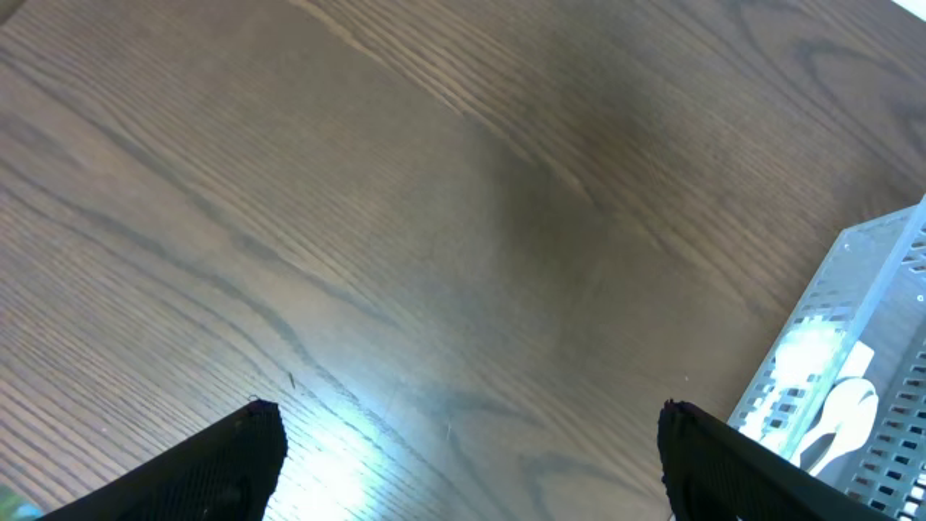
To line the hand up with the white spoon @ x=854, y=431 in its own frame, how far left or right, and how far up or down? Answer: right by 0.317 m, then down by 0.220 m
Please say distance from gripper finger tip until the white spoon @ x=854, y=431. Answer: roughly 0.439 m
